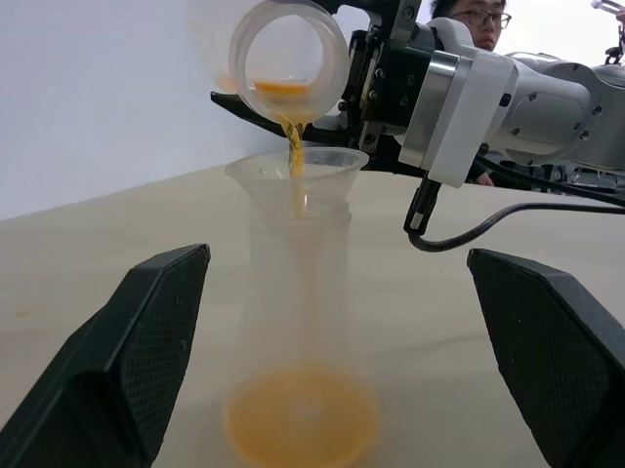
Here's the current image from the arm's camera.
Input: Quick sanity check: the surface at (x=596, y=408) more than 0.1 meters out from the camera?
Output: No
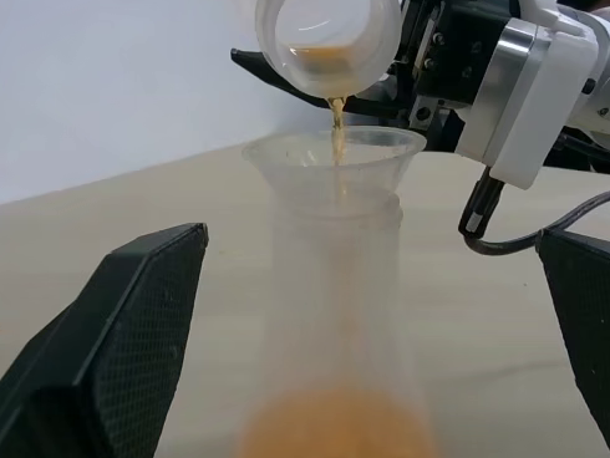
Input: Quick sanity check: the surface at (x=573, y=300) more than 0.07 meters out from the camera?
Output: Yes
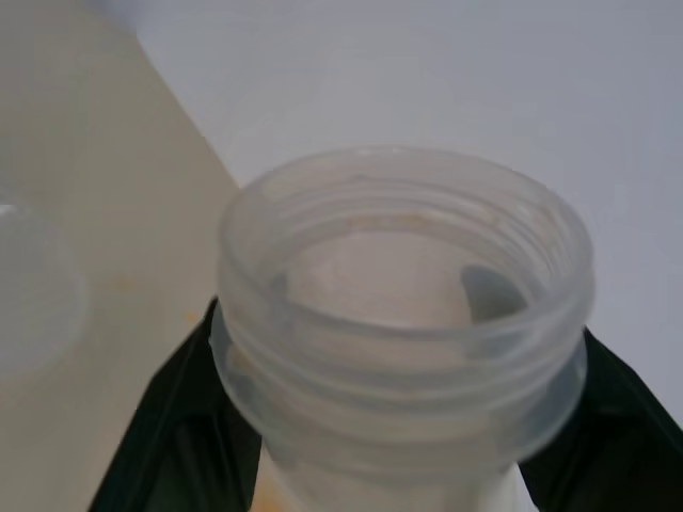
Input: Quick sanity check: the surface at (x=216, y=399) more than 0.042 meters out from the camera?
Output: Yes
